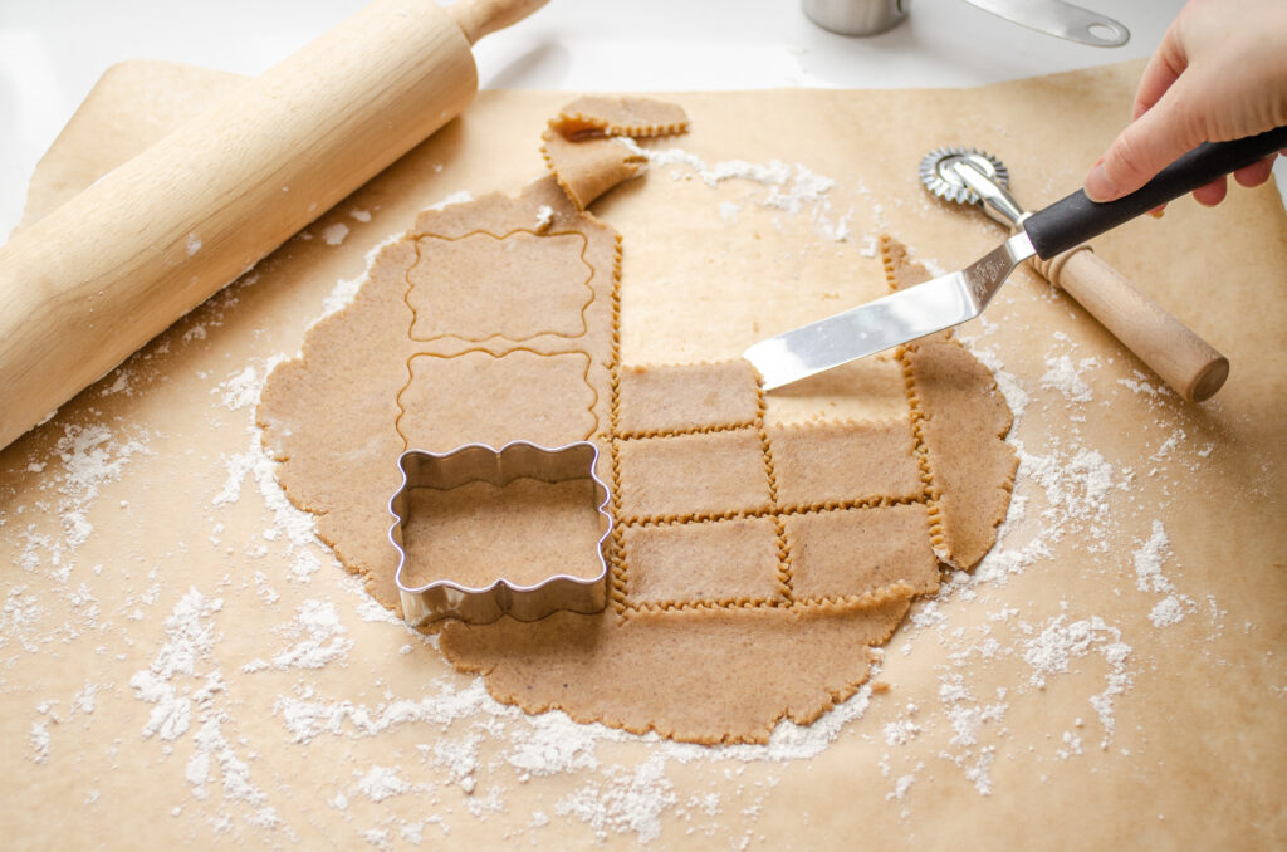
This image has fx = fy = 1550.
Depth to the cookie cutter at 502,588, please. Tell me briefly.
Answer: Maybe 18.8 inches.
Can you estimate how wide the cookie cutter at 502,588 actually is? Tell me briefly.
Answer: Around 2.9 inches, I'd say.
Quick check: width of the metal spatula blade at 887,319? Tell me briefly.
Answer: 0.6 inches, roughly.
